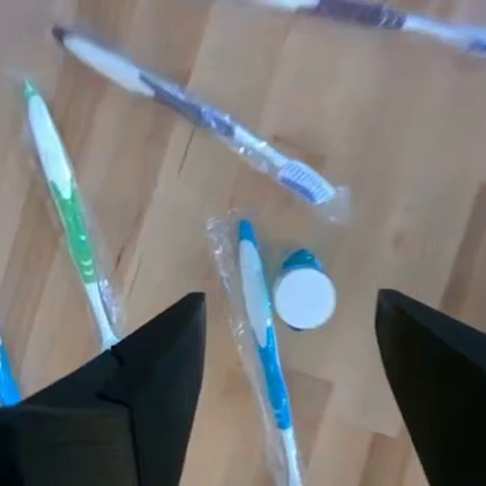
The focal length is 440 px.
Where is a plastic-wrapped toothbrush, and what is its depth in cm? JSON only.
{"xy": [292, 173], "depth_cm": 23.8}
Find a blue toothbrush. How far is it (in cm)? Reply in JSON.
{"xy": [258, 304], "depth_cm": 24.9}
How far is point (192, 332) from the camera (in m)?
0.09
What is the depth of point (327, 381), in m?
0.25
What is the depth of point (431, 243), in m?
0.25
